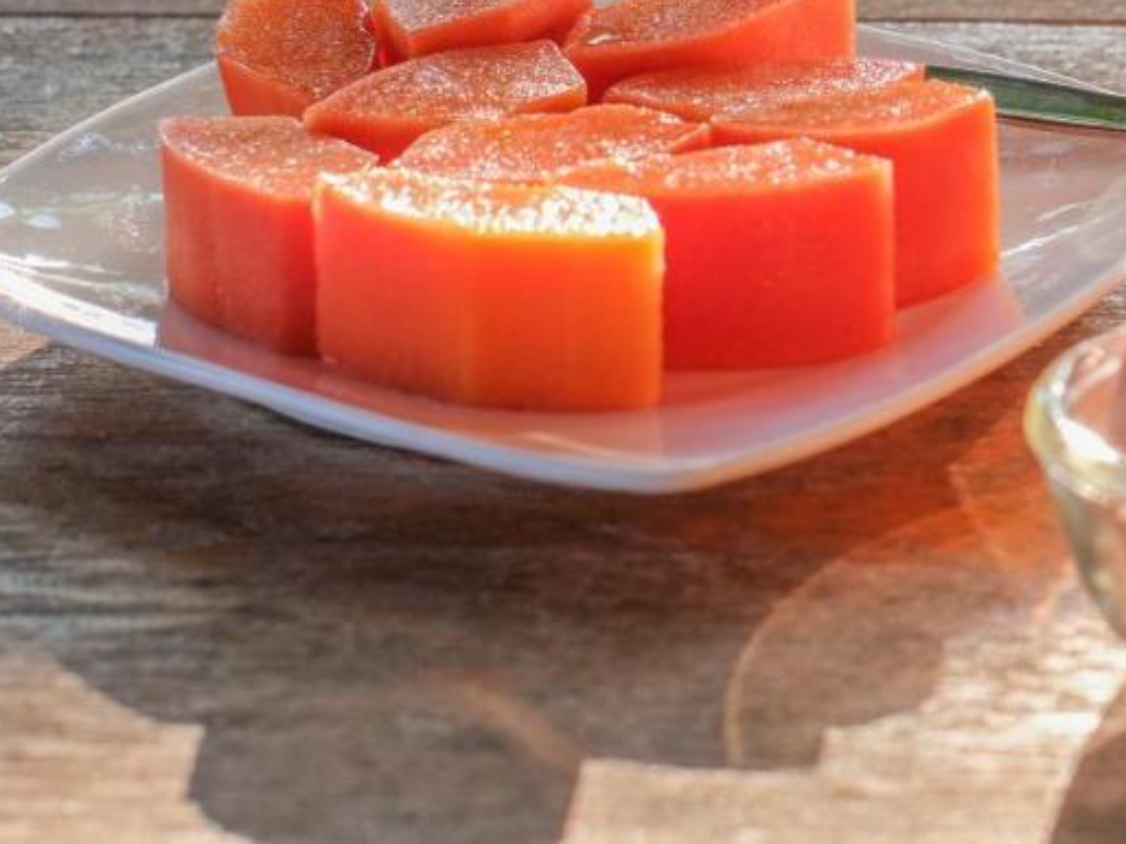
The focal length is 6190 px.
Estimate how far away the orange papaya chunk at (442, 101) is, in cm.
81.9
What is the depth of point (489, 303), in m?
0.769
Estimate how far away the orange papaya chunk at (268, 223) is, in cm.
79.0
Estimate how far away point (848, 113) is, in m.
0.813
